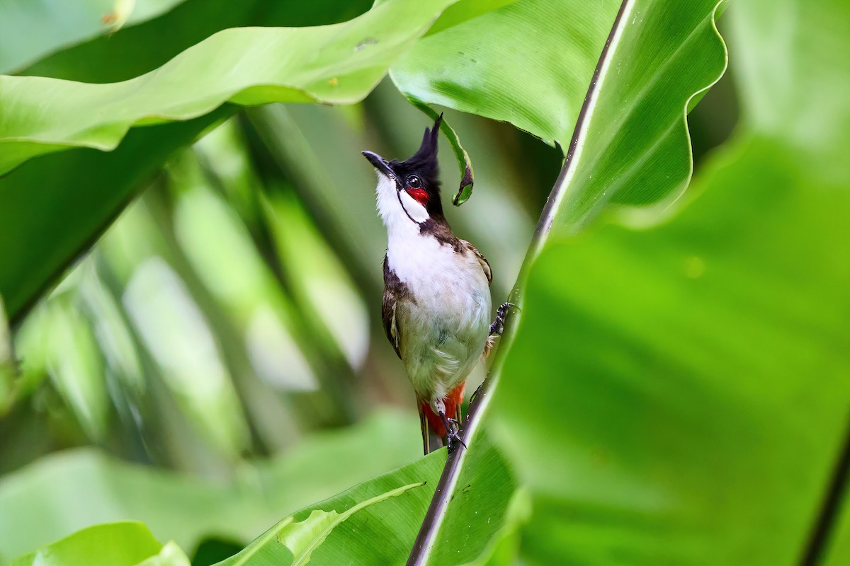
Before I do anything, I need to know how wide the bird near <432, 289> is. Approx. 4.8 centimetres.
